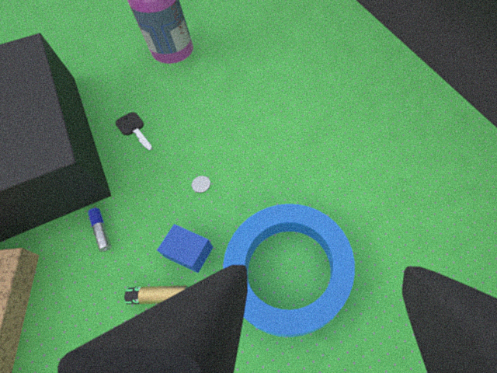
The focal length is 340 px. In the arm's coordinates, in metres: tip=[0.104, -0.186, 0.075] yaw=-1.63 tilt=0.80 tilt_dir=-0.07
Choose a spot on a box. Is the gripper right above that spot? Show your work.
Box: at (26, 142)
Where the gripper would land if lowered vertically: (307, 327)
Error right in the image ≈ -0.246 m
Error up in the image ≈ 0.144 m
Image right, in the arm's axes = (cos(yaw), sin(yaw)) = (cos(-1.63), sin(-1.63)) = (-0.059, -0.998)
Image up, in the arm's axes = (-sin(yaw), cos(yaw)) = (0.998, -0.059)
Move = error right × image right + error up × image up = -0.246 × (-0.059, -0.998) + 0.144 × (0.998, -0.059) = (0.158, 0.237) m
Target = tip + move = (0.104, -0.186) + (0.158, 0.237) = (0.262, 0.051) m
Length of the move = √(0.158² + 0.237²) = 0.285 m
Lined up (within 0.02 m)? 0.285 ≥ 0.02, so no
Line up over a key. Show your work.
Key: at (133, 127)
Where the gripper would land if lowered vertically: (307, 327)
Error right in the image ≈ -0.194 m
Error up in the image ≈ 0.209 m
Image right, in the arm's axes = (cos(yaw), sin(yaw)) = (cos(-1.63), sin(-1.63)) = (-0.059, -0.998)
Image up, in the arm's axes = (-sin(yaw), cos(yaw)) = (0.998, -0.059)
Move = error right × image right + error up × image up = -0.194 × (-0.059, -0.998) + 0.209 × (0.998, -0.059) = (0.220, 0.181) m
Target = tip + move = (0.104, -0.186) + (0.220, 0.181) = (0.324, -0.005) m
Length of the move = √(0.220² + 0.181²) = 0.285 m
Lined up to begin with (within 0.02 m)? 0.285 ≥ 0.02, so no
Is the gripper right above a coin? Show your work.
Coin: at (201, 184)
Where the gripper would land if lowered vertically: (307, 327)
Error right in the image ≈ -0.108 m
Error up in the image ≈ 0.139 m
Image right, in the arm's axes = (cos(yaw), sin(yaw)) = (cos(-1.63), sin(-1.63)) = (-0.059, -0.998)
Image up, in the arm's axes = (-sin(yaw), cos(yaw)) = (0.998, -0.059)
Move = error right × image right + error up × image up = -0.108 × (-0.059, -0.998) + 0.139 × (0.998, -0.059) = (0.145, 0.100) m
Target = tip + move = (0.104, -0.186) + (0.145, 0.100) = (0.249, -0.086) m
Length of the move = √(0.145² + 0.100²) = 0.176 m
Lined up (within 0.02 m)? 0.176 ≥ 0.02, so no
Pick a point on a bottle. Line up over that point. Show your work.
Bottle: at (163, 29)
Where the gripper would land if lowered vertically: (307, 327)
Error right in the image ≈ -0.165 m
Error up in the image ≈ 0.316 m
Image right, in the arm's axes = (cos(yaw), sin(yaw)) = (cos(-1.63), sin(-1.63)) = (-0.059, -0.998)
Image up, in the arm's axes = (-sin(yaw), cos(yaw)) = (0.998, -0.059)
Move = error right × image right + error up × image up = -0.165 × (-0.059, -0.998) + 0.316 × (0.998, -0.059) = (0.325, 0.146) m
Target = tip + move = (0.104, -0.186) + (0.325, 0.146) = (0.429, -0.040) m
Length of the move = √(0.325² + 0.146²) = 0.356 m
Lined up to begin with (within 0.02 m)? 0.356 ≥ 0.02, so no
